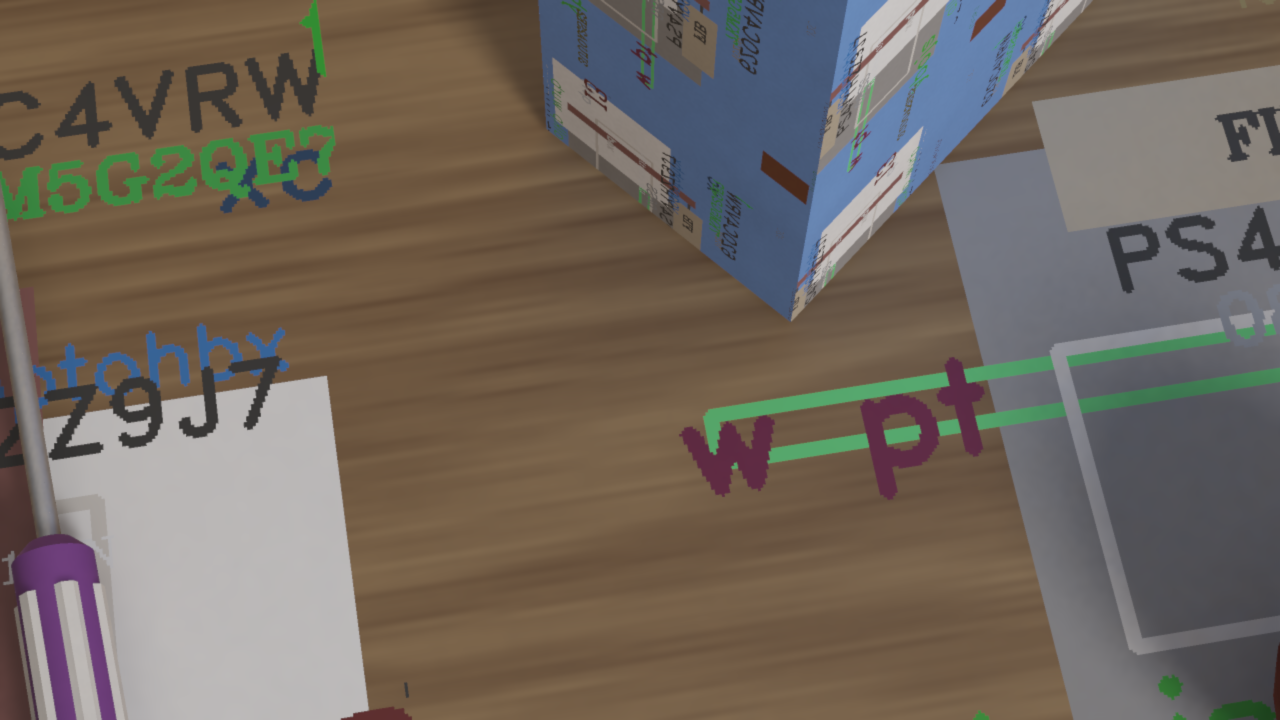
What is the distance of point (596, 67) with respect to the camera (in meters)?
0.375

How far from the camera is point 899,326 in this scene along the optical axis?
1.306ft

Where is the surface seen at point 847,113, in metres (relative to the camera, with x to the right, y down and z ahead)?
(0.032, -0.038, 0.335)

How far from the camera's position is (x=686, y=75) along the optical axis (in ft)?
1.154

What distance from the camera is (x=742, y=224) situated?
380 mm

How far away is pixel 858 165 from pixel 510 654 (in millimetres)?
102

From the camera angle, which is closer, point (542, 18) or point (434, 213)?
point (542, 18)

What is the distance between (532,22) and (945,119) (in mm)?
85

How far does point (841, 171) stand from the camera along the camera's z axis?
1.167 feet

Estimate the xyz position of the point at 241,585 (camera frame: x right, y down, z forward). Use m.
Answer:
(-0.069, 0.039, 0.378)

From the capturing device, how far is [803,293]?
0.390 meters

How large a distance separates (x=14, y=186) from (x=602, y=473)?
0.124 meters

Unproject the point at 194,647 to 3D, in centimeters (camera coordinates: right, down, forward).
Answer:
(-7.6, 4.9, 37.3)

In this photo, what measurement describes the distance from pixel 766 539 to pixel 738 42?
0.095m

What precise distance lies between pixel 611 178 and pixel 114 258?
93mm

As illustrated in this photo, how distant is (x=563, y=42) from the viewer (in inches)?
14.83

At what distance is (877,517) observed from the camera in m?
0.384

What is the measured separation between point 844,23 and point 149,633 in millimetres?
163

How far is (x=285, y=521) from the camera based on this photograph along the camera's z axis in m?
0.382

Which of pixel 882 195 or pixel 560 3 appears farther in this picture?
pixel 882 195
